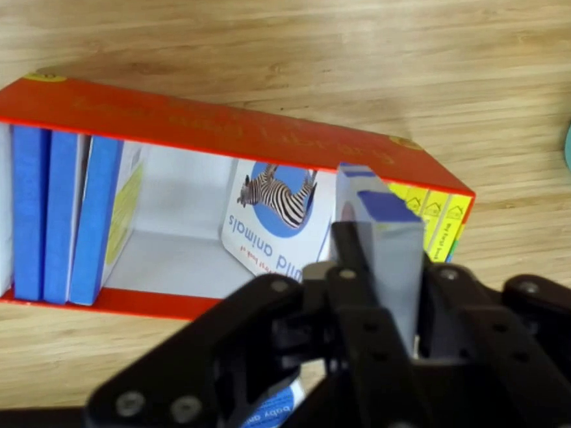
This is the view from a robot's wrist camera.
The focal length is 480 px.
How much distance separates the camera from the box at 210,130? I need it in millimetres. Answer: 262 millimetres
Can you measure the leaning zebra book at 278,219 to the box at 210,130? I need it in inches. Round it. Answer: 3 inches
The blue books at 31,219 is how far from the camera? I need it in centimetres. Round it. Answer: 24 centimetres
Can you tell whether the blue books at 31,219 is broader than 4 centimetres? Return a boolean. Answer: false
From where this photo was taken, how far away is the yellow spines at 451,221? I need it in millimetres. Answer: 273 millimetres
